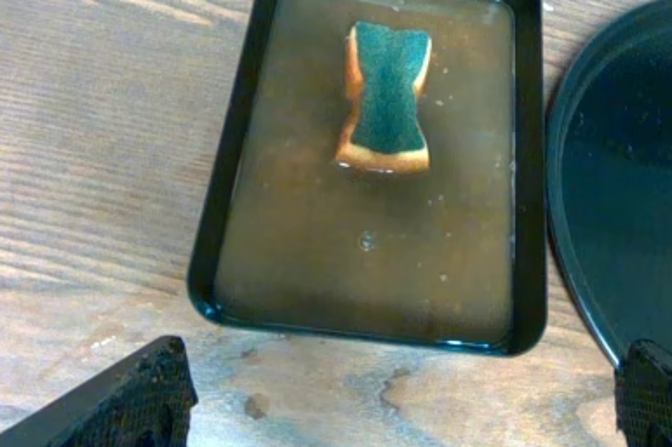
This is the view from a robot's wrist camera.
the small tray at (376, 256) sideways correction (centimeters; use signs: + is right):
-1.8
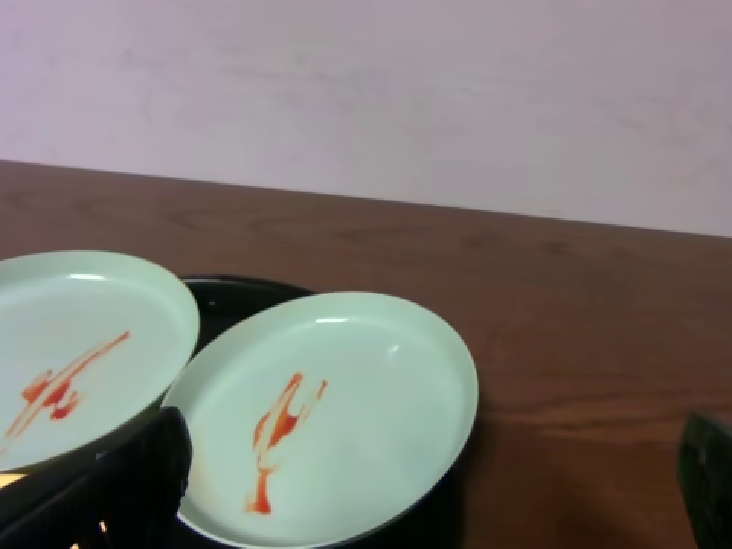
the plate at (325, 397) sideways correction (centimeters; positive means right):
-6.4
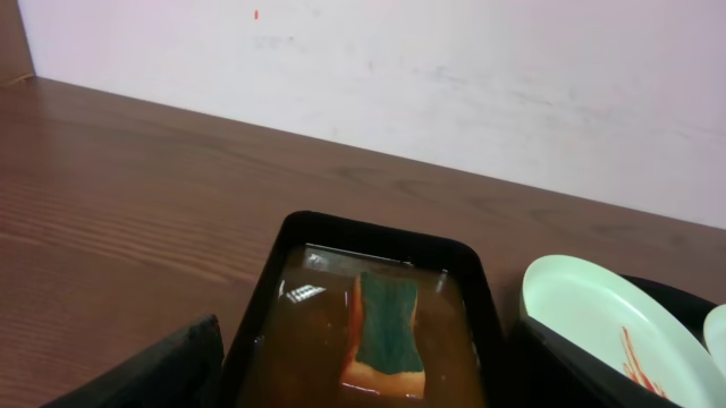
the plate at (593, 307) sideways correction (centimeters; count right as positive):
21.8
